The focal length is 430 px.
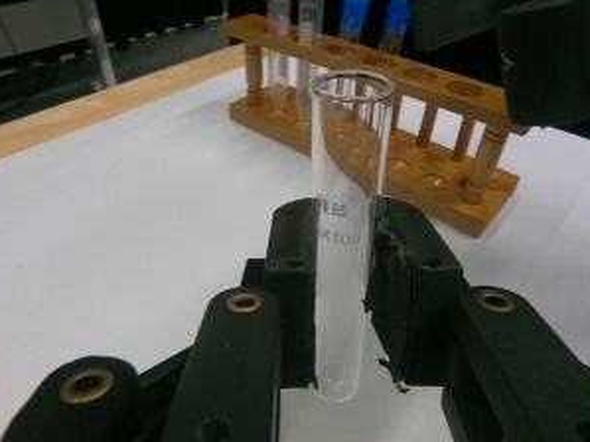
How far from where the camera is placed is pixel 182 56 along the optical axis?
2.110 m

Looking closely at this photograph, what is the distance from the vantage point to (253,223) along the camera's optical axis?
28.9 cm

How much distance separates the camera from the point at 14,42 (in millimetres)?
1461

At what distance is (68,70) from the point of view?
1940 millimetres

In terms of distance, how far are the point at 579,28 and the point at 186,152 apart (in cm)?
31.3

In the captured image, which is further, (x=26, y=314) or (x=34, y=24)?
(x=34, y=24)

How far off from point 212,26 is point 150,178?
2.390 metres

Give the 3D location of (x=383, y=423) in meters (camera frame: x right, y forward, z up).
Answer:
(0.040, 0.192, -0.091)

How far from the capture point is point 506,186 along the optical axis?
303 millimetres

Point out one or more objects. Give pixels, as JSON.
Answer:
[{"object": "upright glass test tube", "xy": [346, 182]}]

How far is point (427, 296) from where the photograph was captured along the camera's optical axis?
6.6cm

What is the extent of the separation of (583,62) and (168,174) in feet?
0.965

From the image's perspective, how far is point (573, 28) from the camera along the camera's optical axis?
72 millimetres

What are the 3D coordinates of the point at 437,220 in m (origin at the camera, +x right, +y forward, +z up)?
(0.099, 0.296, 0.001)

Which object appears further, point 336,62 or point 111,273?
point 336,62

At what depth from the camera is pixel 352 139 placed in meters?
0.071

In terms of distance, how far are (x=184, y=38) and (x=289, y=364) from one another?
249.3cm

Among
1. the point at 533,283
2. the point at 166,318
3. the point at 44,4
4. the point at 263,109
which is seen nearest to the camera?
the point at 166,318
